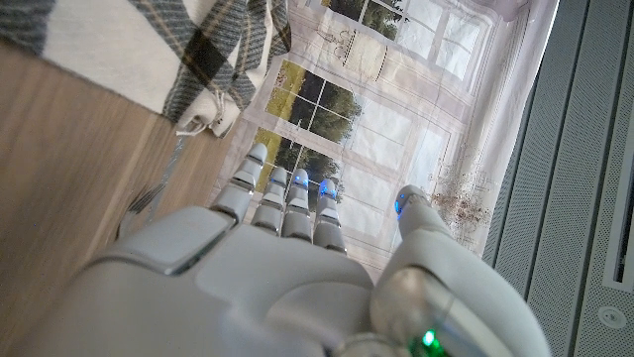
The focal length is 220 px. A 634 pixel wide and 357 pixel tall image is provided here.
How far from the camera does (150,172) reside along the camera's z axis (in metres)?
0.26

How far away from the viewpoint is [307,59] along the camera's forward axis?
2.047ft

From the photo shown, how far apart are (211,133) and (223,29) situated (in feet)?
0.67

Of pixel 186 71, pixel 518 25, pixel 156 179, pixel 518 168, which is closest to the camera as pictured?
pixel 186 71

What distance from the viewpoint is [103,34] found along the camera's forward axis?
0.481 ft

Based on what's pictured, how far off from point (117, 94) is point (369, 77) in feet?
2.01

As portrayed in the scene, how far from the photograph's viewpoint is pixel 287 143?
1.981 feet

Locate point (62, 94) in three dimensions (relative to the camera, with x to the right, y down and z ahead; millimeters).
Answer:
(-164, -53, 139)

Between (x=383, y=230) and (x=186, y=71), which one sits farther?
(x=383, y=230)

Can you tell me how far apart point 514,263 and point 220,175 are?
1688mm

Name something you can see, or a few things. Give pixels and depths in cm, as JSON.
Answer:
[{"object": "fork", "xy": [143, 200], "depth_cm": 27.0}]

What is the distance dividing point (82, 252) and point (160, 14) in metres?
0.21

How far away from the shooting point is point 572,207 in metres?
1.21

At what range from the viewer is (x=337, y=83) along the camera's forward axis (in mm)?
637

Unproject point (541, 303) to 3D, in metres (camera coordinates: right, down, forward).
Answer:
(1.168, 0.578, 1.166)

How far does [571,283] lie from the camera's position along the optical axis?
111.0 centimetres

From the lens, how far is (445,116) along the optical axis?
0.70 meters

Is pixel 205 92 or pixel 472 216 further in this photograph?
pixel 472 216
